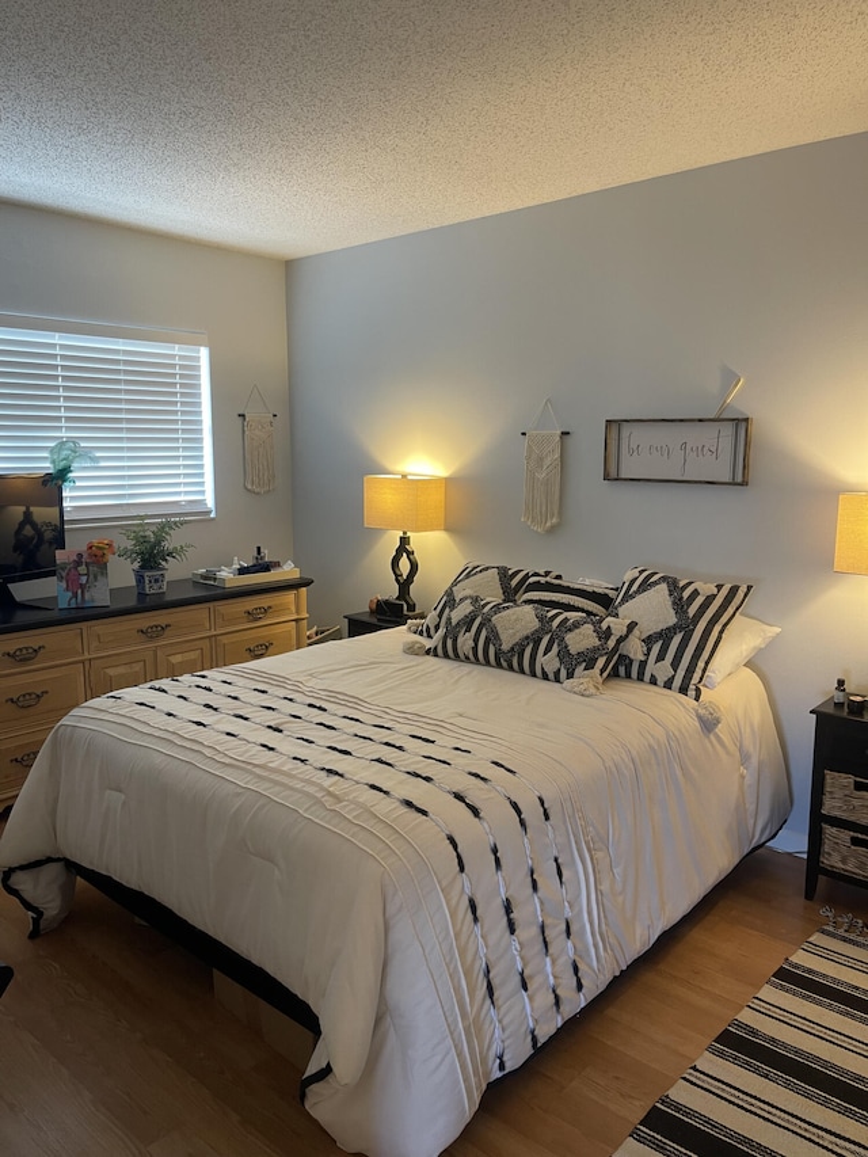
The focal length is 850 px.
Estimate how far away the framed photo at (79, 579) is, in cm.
367.8
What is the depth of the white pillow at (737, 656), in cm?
307.3
